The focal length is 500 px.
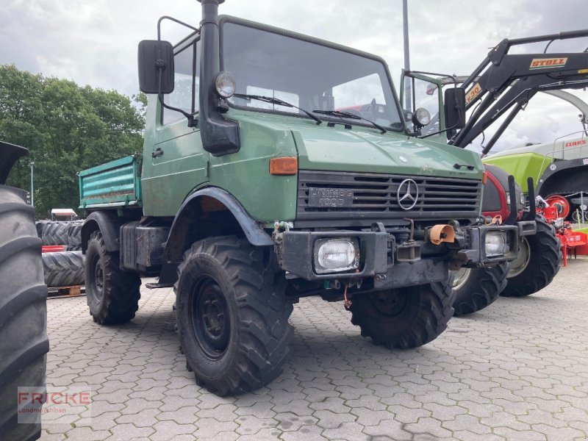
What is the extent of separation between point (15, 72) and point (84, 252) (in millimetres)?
29632

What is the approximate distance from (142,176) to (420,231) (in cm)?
274

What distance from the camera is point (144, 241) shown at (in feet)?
14.2

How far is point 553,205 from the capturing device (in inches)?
428

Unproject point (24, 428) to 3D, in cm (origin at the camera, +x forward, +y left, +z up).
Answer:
(188, 102, -79)

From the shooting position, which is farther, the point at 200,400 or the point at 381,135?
the point at 381,135

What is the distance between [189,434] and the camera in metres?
2.84

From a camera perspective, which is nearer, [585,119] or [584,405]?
[584,405]

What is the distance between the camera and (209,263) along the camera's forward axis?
3.38 metres

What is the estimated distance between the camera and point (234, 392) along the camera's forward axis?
333 cm

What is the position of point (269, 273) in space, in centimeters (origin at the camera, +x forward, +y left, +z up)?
(326, 16, -35)

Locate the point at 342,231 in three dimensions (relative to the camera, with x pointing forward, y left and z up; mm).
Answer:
(3043, -295, -65)

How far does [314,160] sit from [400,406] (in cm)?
168

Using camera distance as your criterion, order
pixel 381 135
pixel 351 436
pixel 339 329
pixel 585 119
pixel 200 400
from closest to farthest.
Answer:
pixel 351 436
pixel 200 400
pixel 381 135
pixel 339 329
pixel 585 119

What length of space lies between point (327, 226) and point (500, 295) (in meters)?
5.17

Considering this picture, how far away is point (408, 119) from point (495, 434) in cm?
279

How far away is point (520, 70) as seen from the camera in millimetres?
9211

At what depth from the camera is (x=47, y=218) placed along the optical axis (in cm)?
3484

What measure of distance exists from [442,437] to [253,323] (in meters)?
1.26

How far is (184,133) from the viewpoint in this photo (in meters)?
4.11

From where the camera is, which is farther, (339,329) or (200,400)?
(339,329)

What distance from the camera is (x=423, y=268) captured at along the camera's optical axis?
3.51 metres

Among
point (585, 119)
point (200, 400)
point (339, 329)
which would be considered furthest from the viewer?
point (585, 119)
